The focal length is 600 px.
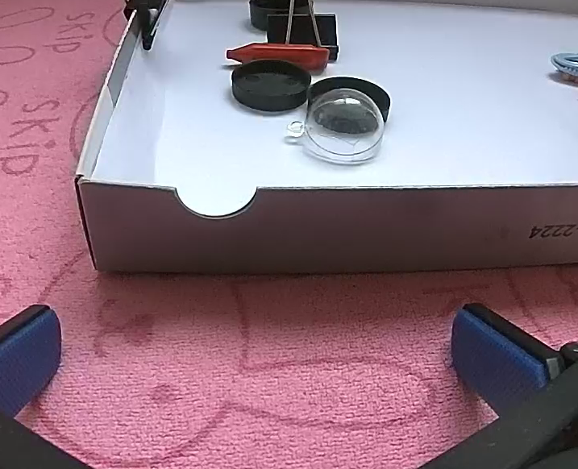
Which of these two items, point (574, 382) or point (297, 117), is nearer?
point (574, 382)

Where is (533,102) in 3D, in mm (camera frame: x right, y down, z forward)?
(115, -59, 261)

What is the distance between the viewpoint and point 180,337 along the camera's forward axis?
0.162 meters

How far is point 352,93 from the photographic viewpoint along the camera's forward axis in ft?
0.730

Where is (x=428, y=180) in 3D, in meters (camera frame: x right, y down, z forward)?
(0.051, -0.019, 0.216)

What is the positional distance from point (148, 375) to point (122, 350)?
1.1cm

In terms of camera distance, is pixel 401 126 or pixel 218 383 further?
pixel 401 126

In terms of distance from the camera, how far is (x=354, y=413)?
146 mm

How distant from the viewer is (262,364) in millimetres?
156

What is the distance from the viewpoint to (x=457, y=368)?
5.87 inches

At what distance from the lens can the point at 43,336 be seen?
0.455 ft

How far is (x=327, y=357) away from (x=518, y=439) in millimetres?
88

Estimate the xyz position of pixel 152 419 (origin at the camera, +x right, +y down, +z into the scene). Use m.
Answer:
(-0.033, 0.047, 0.143)

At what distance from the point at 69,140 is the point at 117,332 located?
3.94 inches

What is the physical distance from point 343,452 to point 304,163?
0.112 metres

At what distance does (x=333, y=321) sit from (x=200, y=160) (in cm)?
8.3

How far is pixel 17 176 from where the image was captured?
209 mm

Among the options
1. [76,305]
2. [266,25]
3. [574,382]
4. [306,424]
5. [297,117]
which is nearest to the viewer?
[574,382]

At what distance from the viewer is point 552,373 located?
0.317ft

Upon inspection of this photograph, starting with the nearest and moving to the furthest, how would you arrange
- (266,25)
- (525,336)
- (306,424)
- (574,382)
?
1. (574,382)
2. (525,336)
3. (306,424)
4. (266,25)

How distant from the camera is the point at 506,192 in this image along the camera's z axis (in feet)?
0.522

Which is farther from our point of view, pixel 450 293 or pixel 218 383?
pixel 450 293

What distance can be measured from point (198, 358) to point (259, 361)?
0.052ft
